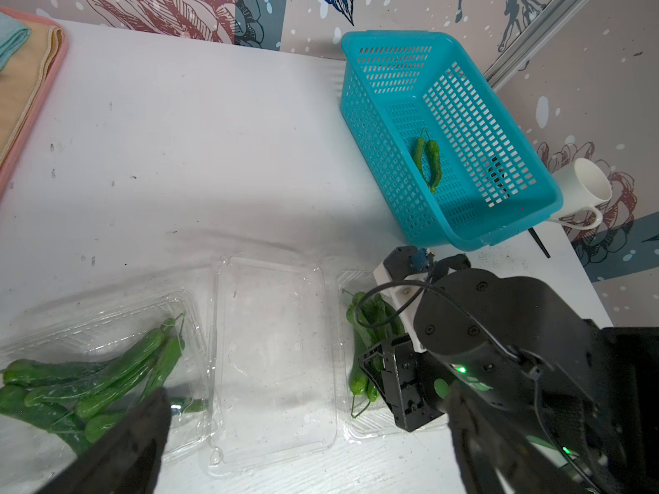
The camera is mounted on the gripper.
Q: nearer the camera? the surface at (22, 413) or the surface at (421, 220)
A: surface at (22, 413)
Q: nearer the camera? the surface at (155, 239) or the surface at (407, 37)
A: surface at (155, 239)
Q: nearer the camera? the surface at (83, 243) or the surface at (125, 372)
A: surface at (125, 372)
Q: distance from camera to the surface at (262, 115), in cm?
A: 44.0
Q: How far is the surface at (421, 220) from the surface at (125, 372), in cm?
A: 37.7
